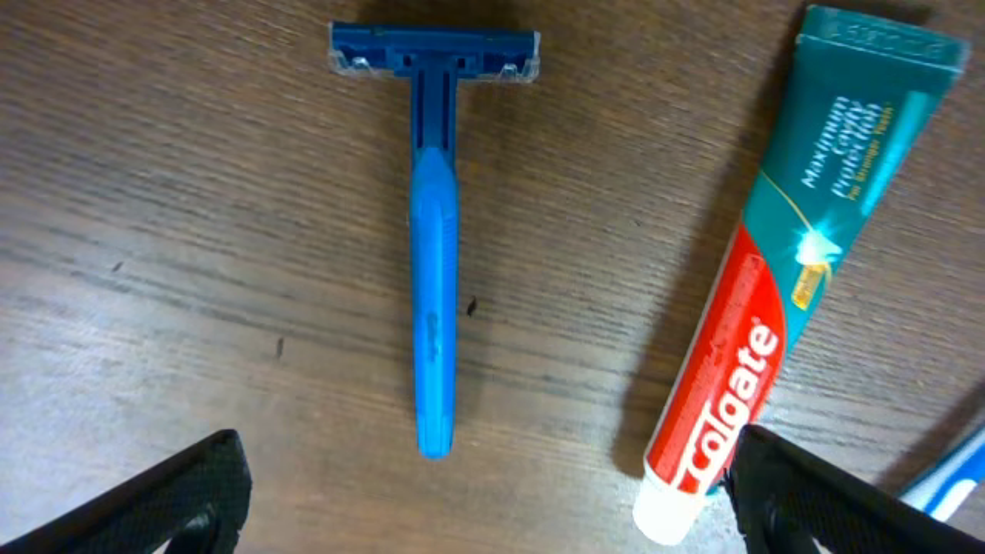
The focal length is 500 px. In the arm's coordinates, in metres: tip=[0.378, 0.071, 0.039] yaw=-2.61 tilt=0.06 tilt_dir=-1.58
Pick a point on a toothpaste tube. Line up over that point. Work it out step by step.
Toothpaste tube: at (878, 68)
Going straight down, the gripper lands at: (486, 330)
Offset right in the picture ≈ 0.084 m
Offset up in the picture ≈ 0.069 m
Picture right, in the arm's axes = (cos(yaw), sin(yaw)) = (cos(-2.61), sin(-2.61)) = (-0.862, -0.507)
Picture up, in the arm's axes = (-sin(yaw), cos(yaw)) = (0.507, -0.862)
Move = offset right × picture right + offset up × picture up = 0.084 × (-0.862, -0.507) + 0.069 × (0.507, -0.862) = (-0.037, -0.102) m
Goal = tip + move = (0.378, 0.071) + (-0.037, -0.102) = (0.341, -0.031) m
Length of the move = √((-0.037)² + (-0.102)²) = 0.109 m
Lined up already (within 0.02 m)? 0.109 ≥ 0.02, so no
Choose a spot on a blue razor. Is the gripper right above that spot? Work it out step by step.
Blue razor: at (439, 56)
Going straight down, the gripper lands at: (486, 330)
Offset right in the picture ≈ -0.010 m
Offset up in the picture ≈ 0.070 m
Picture right, in the arm's axes = (cos(yaw), sin(yaw)) = (cos(-2.61), sin(-2.61)) = (-0.862, -0.507)
Picture up, in the arm's axes = (-sin(yaw), cos(yaw)) = (0.507, -0.862)
Move = offset right × picture right + offset up × picture up = -0.010 × (-0.862, -0.507) + 0.070 × (0.507, -0.862) = (0.044, -0.055) m
Goal = tip + move = (0.378, 0.071) + (0.044, -0.055) = (0.422, 0.016) m
Length of the move = √(0.044² + (-0.055)²) = 0.070 m
Lined up (within 0.02 m)? 0.070 ≥ 0.02, so no
